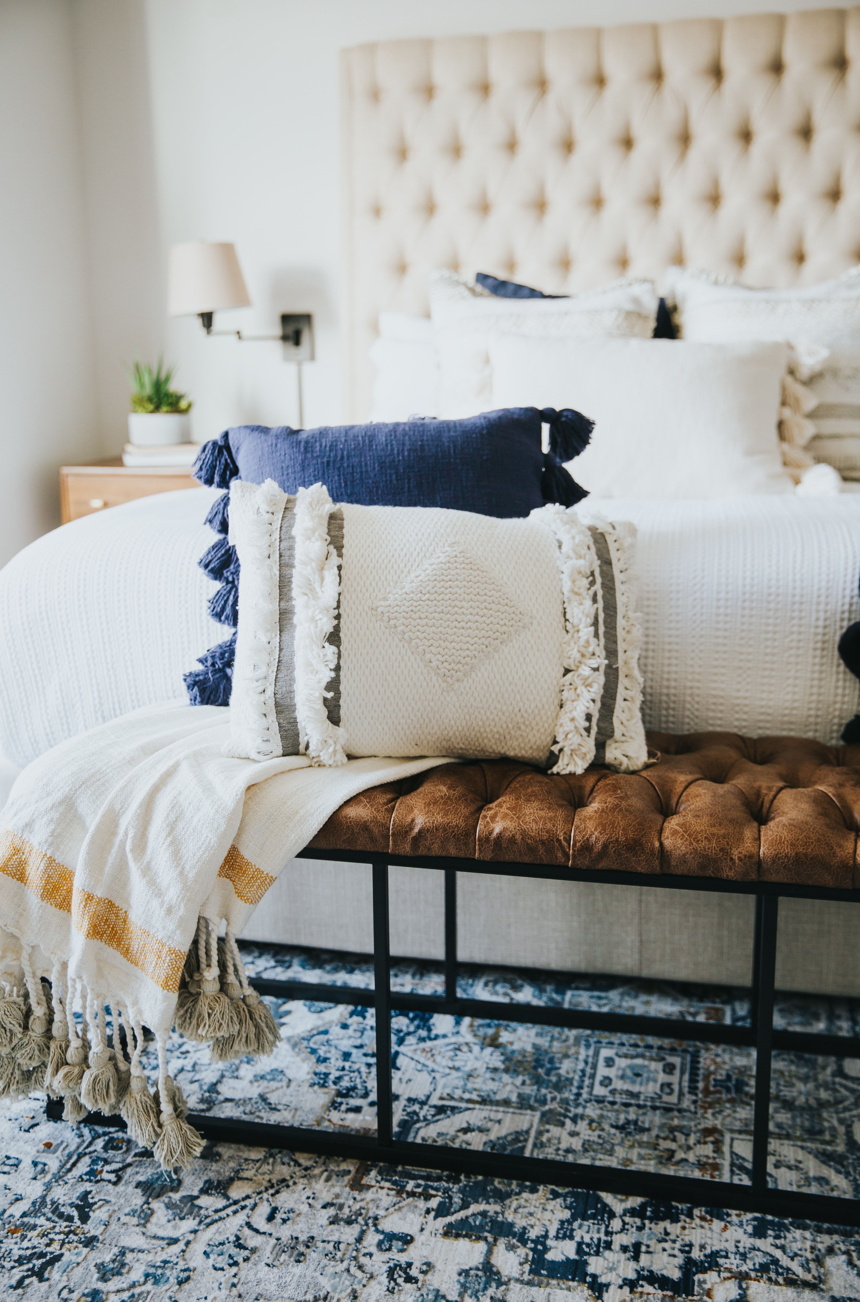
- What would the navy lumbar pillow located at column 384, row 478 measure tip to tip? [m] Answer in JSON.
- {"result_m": 0.58}
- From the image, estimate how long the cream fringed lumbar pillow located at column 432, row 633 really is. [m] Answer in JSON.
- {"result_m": 0.51}
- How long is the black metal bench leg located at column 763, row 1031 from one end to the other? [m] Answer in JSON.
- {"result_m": 0.35}
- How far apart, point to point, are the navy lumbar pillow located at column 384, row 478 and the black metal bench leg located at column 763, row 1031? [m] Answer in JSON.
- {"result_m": 0.90}
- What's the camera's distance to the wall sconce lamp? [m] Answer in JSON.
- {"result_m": 3.97}
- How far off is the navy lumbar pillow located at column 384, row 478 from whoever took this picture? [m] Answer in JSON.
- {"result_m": 2.17}
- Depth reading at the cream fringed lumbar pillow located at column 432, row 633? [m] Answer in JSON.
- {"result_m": 1.95}
